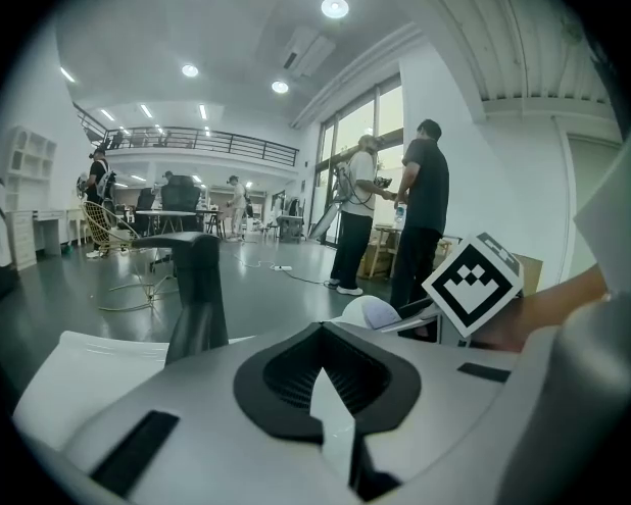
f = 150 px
1. Next: the spot at pixel [282, 267] or the spot at pixel [262, 113], which is closer to the camera?
It's the spot at pixel [282, 267].
2. Give the depth of the spot at pixel [201, 136] relative to the camera.
The spot at pixel [201, 136] sits about 3.82 m away.
3. Work out how far the spot at pixel [215, 149] is from the spot at pixel [282, 267].
They're about 5.29 m apart.
4. Let me know the depth of the spot at pixel [209, 125].
Somewhere near 3.85 m.
5. Distance of the spot at pixel [262, 113] relative to the spot at pixel [248, 132]?
Best guess: 0.94 m.
